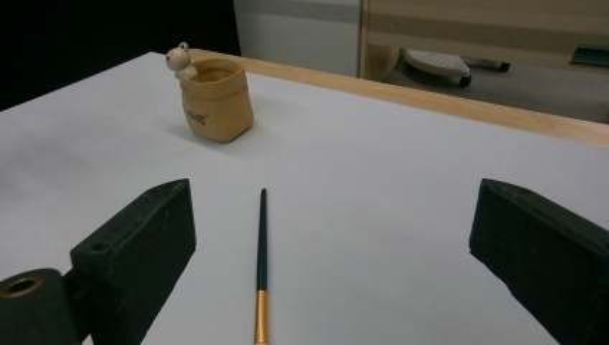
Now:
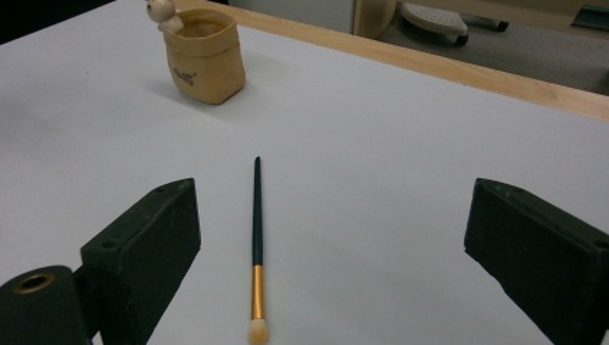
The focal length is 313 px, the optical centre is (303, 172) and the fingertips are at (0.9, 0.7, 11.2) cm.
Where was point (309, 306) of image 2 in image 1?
[312, 333]
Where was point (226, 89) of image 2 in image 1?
[235, 128]
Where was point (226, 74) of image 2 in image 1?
[235, 114]
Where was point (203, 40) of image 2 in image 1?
[214, 85]
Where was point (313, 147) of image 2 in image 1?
[318, 179]
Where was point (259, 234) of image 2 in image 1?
[264, 259]
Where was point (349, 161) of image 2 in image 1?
[353, 192]
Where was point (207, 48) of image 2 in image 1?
[218, 91]
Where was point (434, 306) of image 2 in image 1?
[439, 333]
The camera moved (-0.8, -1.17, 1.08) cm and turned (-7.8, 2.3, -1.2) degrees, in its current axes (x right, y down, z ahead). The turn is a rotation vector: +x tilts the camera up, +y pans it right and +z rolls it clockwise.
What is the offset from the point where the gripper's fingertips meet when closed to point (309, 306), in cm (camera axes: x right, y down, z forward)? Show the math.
In image 1: (312, 333)
Lens distortion: small
With the camera's turn undone = (312, 333) rotated by (7.8, -2.3, 1.2) degrees = (297, 282)
Disparity in y = 282 − 306 = -24 px
Pixels from centre = 282 − 172 = 110 px
Depth = (focal length × move down − pixels from centre × move ahead) ÷ disparity = (313 × (-1.17) − 110 × 1.08) ÷ (-24) = (-366.21 − 118.8) ÷ (-24) = -485.01 ÷ (-24) = 20.2 cm
Right of the camera = (x − centre x) × depth ÷ focal length = (309 − 303) × 20.2 ÷ 313 = 0.4 cm
Down from the camera = (y − centre y) × depth ÷ focal length = (306 − 172) × 20.2 ÷ 313 = 8.6 cm
Offset = (right, down, depth) − fingertips = (0.4, 8.6, 20.2) − (0.9, 0.7, 11.2) = (-0.5, 7.9, 9.0) cm
Would the fingertips close on that exact spot? no
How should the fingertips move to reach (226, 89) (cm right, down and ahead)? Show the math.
In image 1: (235, 128)
Lens distortion: small
With the camera's turn undone = (235, 128) rotated by (7.8, -2.3, 1.2) degrees = (221, 81)
Disparity in y = 81 − 89 = -8 px, too small to triangulate
Depth by eye ≈ 33.9 cm
Right of the camera = (x − centre x) × depth ÷ focal length = (226 − 303) × 33.9 ÷ 313 = -8.3 cm
Down from the camera = (y − centre y) × depth ÷ focal length = (89 − 172) × 33.9 ÷ 313 = -9.0 cm
Offset = (right, down, depth) − fingertips = (-8.3, -9.0, 33.9) − (0.9, 0.7, 11.2) = (-9.2, -9.7, 22.7) cm
Would the fingertips close on that exact spot? no
